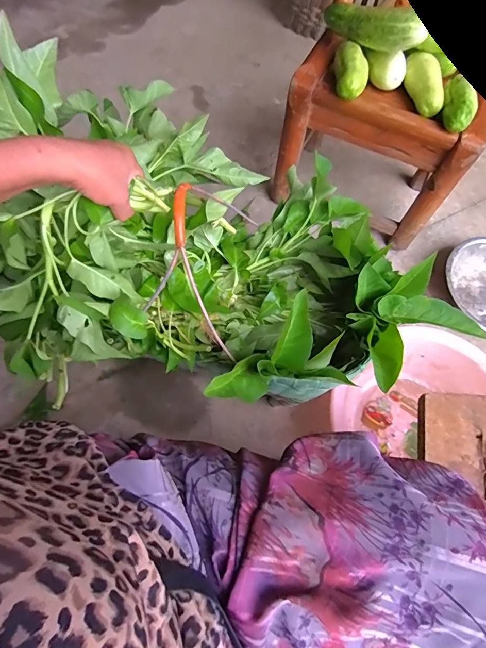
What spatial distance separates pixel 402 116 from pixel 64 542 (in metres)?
0.80

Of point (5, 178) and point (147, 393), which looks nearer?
point (5, 178)

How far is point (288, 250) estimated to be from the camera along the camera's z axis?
645mm

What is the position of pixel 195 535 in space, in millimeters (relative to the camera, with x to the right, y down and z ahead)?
(-44, 193, 341)

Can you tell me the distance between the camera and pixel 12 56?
0.39 m

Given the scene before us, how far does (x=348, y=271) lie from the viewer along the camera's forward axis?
58.2 cm

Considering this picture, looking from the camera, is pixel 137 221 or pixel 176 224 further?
pixel 137 221

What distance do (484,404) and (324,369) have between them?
0.24 metres

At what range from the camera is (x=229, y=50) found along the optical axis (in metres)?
1.31

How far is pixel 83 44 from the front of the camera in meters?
1.29

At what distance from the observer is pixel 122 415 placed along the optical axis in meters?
0.77

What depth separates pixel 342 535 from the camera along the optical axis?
0.32 metres

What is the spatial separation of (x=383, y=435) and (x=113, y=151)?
0.70 metres

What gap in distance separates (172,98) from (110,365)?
2.991ft

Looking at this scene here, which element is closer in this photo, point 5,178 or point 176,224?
point 5,178

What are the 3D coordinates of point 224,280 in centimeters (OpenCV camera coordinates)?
(-3.2, -7.7, 64.8)

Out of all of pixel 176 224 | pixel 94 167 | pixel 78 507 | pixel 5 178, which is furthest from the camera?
pixel 176 224

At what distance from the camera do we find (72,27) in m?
1.32

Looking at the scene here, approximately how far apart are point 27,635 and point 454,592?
314 mm

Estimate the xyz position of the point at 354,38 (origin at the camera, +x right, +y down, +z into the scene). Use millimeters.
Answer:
(212, -543, 676)

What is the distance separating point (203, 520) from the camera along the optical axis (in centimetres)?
34.6

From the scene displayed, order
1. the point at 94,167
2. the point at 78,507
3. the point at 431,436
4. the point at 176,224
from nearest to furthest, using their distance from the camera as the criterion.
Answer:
the point at 78,507 → the point at 94,167 → the point at 176,224 → the point at 431,436

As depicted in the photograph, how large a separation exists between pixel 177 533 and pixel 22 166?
1.135 feet
